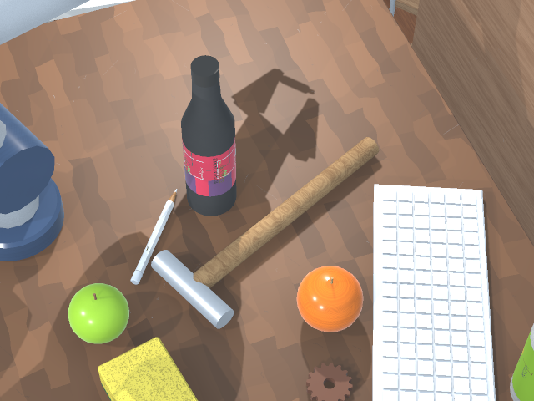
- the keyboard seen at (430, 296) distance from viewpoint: 4.2 feet.
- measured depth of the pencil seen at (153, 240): 4.3 feet.
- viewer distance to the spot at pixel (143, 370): 3.9 feet.
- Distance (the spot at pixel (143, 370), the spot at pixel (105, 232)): 0.7 feet.
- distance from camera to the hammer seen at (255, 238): 4.3 feet.
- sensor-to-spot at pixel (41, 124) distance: 4.7 feet.
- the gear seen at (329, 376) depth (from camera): 4.0 feet.
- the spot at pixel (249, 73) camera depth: 4.9 feet.
